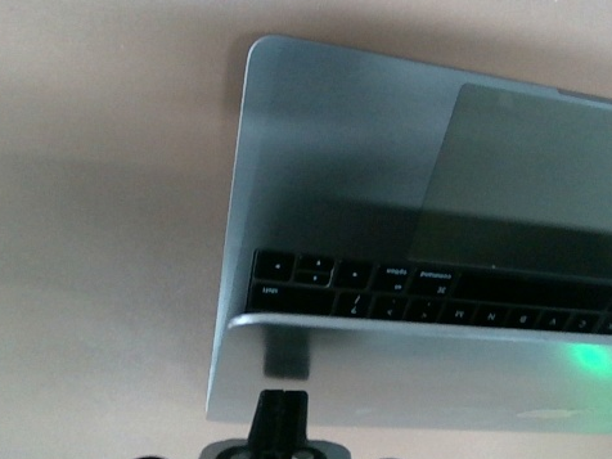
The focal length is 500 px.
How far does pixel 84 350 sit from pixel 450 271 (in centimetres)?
18.9

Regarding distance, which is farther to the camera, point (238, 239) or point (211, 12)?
point (238, 239)

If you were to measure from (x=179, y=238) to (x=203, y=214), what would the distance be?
0.056 ft

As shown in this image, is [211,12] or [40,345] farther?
[40,345]

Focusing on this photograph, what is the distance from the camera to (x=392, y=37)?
7.50 inches

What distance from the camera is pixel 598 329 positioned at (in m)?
0.275

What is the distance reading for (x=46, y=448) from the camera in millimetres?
289

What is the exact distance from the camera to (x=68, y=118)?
0.195 metres

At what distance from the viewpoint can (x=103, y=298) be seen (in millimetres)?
239

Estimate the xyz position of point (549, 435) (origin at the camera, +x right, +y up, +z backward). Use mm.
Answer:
(166, -140, -334)

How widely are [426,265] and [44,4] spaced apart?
189 mm

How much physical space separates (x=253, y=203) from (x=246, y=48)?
0.063m

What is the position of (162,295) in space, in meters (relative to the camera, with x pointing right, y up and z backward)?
(-0.069, -0.032, -0.241)

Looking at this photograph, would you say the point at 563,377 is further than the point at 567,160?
Yes

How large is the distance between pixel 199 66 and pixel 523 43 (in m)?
0.128

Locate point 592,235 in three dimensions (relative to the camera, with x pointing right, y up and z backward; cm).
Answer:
(14.1, -0.3, -24.1)

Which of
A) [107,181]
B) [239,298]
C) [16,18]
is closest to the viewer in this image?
[16,18]

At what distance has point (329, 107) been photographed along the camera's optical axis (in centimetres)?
19.6

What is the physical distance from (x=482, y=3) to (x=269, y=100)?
8.9 centimetres

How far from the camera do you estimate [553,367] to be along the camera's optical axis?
0.242 meters

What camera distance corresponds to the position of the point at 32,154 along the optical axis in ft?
0.658

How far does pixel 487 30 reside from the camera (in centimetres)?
19.2

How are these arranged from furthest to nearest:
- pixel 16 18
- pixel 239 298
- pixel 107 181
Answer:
1. pixel 239 298
2. pixel 107 181
3. pixel 16 18
